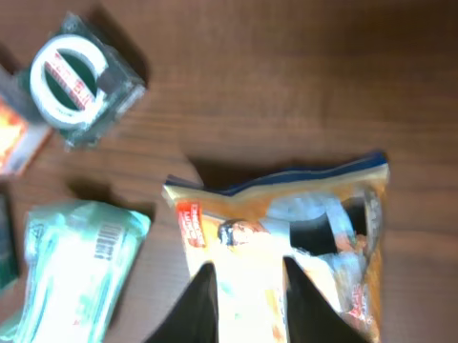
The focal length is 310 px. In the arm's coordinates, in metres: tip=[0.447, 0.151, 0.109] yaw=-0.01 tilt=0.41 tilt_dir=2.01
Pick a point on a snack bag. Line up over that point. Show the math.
Snack bag: at (302, 213)
Spot straight below the gripper: (265, 226)
Error right in the picture: about 0.020 m
Error up in the picture: about 0.005 m
Picture right, in the arm's axes = (cos(yaw), sin(yaw)) = (cos(-0.01), sin(-0.01)) = (1.000, -0.010)
Picture up, in the arm's axes = (-sin(yaw), cos(yaw)) = (0.010, 1.000)
Move = error right * picture right + error up * picture up = 0.020 * (1.000, -0.010) + 0.005 * (0.010, 1.000) = (0.020, 0.005) m
Target = tip + move = (0.447, 0.151) + (0.020, 0.005) = (0.467, 0.156) m
Length of the move = sqrt(0.020^2 + 0.005^2) = 0.021 m
Lined up already (within 0.02 m)? 0.021 >= 0.02, so no
